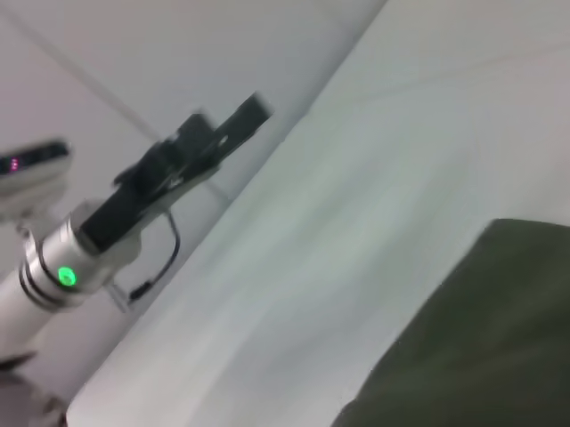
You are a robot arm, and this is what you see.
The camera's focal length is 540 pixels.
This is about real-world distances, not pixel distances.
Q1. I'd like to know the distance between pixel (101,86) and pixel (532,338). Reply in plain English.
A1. Just about 28 inches.

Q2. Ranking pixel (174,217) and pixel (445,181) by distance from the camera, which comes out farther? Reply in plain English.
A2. Pixel (174,217), it's more distant.

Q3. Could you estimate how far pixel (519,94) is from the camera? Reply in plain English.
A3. Around 19 inches.

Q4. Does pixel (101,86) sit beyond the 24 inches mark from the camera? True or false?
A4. true

